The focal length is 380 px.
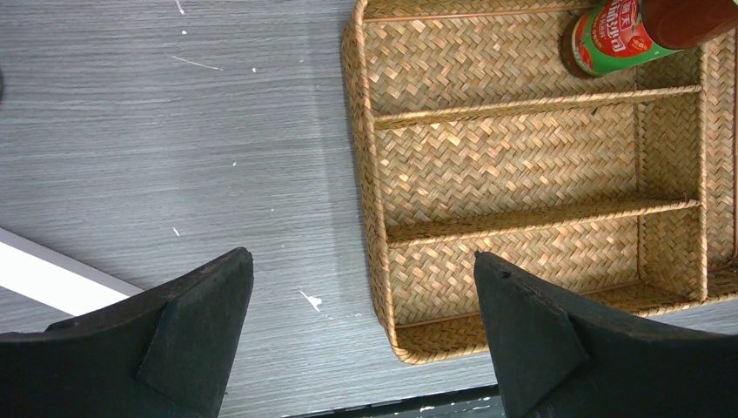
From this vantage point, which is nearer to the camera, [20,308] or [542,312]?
[542,312]

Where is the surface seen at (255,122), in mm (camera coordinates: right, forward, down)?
(-88, 290, -69)

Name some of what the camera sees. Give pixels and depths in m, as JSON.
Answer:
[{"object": "woven tray", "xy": [487, 166], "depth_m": 0.317}]

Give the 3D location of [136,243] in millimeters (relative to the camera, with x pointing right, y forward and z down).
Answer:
(-180, 289, 25)

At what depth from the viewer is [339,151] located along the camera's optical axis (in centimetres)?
30.1

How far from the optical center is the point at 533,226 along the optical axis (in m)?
0.27

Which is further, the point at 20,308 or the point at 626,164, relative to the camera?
the point at 626,164

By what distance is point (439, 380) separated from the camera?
0.34 m

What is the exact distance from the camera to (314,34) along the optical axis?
0.29 meters

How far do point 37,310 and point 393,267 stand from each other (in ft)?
0.91

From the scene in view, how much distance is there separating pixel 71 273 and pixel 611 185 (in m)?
0.44

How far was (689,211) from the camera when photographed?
0.958 ft

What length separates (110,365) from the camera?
6.8 cm

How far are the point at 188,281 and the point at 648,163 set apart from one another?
371mm

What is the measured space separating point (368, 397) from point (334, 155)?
8.35 inches

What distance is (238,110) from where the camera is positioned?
0.29 m

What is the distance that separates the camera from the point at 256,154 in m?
0.29

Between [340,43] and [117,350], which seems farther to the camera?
[340,43]
